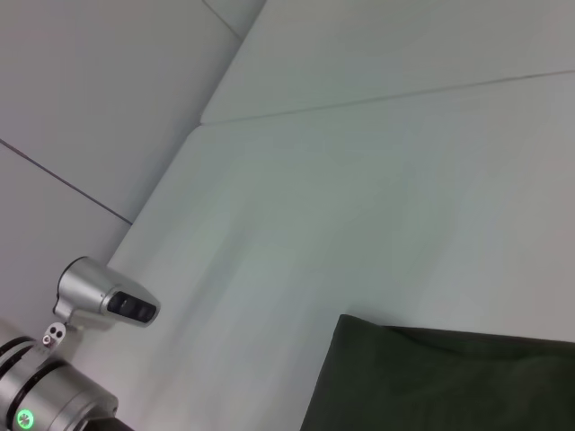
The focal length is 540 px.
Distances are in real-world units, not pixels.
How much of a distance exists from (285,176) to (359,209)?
5.87 inches

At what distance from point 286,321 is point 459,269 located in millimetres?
168

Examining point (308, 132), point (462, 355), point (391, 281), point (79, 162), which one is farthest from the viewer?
point (79, 162)

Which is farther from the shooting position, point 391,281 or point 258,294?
point 258,294

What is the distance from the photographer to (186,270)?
67.8cm

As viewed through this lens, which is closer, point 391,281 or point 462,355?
point 462,355

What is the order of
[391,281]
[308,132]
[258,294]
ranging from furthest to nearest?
[308,132] > [258,294] > [391,281]

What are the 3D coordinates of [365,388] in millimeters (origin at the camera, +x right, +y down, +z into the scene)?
(53, 125, 398)

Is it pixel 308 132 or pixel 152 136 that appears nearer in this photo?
pixel 308 132

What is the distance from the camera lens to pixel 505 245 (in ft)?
1.260

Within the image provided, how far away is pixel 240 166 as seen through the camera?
0.725 m

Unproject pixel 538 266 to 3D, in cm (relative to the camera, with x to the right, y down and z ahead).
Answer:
(16.1, 3.2, 35.9)

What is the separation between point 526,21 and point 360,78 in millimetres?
193

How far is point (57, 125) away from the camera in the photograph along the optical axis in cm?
80.5

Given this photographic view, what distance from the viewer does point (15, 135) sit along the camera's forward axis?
77.3cm

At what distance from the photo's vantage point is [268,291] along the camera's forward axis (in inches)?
21.21

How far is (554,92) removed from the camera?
0.428 m

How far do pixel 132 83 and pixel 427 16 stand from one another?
18.86 inches

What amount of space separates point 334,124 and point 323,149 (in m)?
0.035

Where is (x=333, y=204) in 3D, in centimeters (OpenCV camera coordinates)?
(4.1, -1.3, 54.1)

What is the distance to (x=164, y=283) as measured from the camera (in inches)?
27.52

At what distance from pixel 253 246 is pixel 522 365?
0.332 metres

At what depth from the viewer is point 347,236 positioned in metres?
0.502
